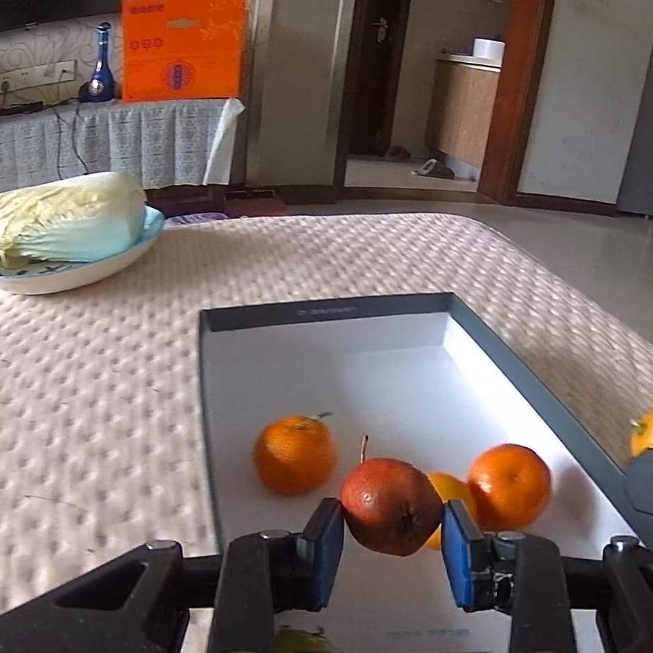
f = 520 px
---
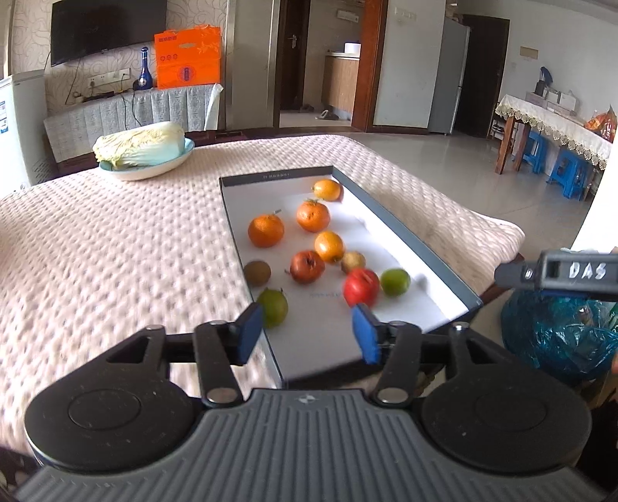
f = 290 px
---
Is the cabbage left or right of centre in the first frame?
Left.
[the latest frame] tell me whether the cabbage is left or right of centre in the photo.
Left.
